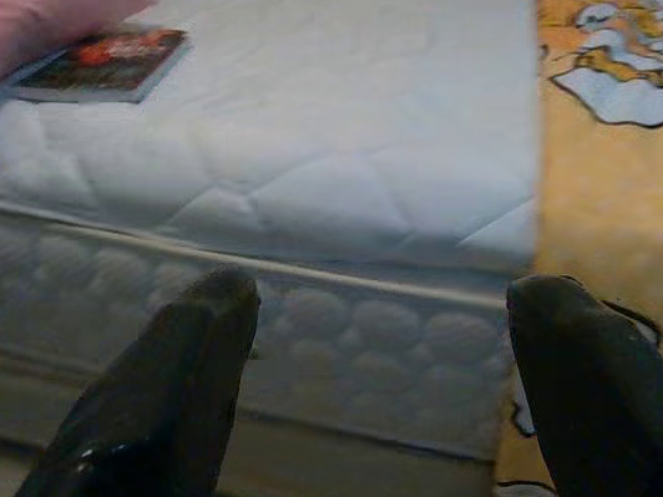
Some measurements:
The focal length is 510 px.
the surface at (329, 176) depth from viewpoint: 453 millimeters.
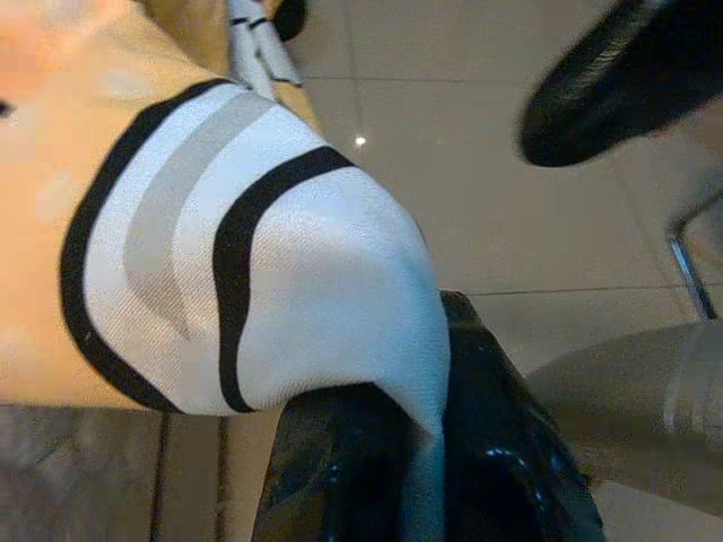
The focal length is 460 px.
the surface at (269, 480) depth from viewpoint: 62 millimeters.
